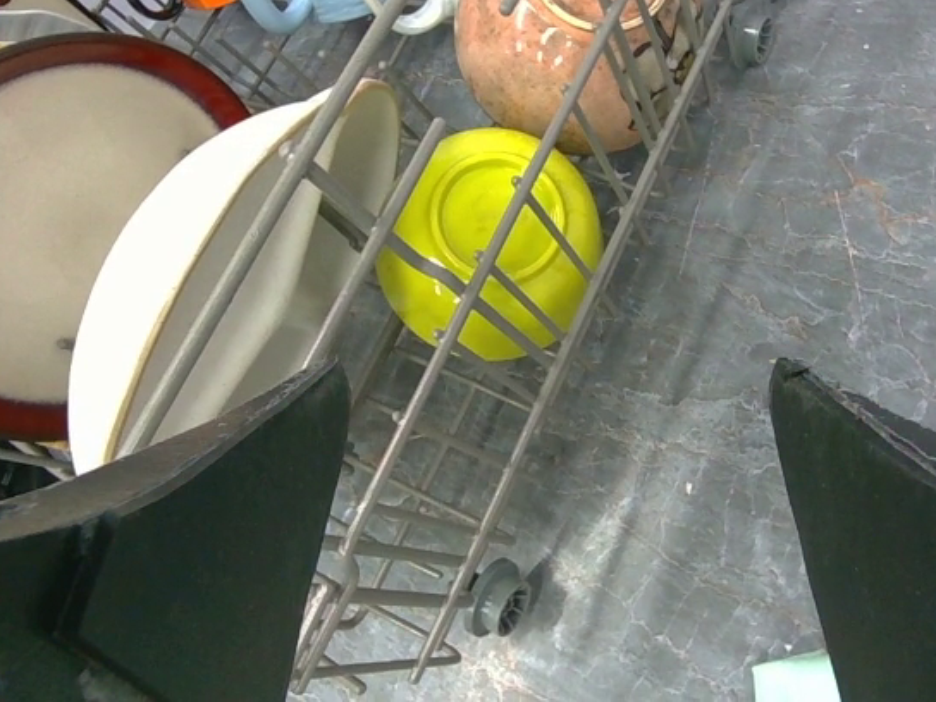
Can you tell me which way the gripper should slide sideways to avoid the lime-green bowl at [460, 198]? right
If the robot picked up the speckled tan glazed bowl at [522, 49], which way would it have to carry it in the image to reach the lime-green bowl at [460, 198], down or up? down
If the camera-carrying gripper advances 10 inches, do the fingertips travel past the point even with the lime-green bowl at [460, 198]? yes
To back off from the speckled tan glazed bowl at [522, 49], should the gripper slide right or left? right
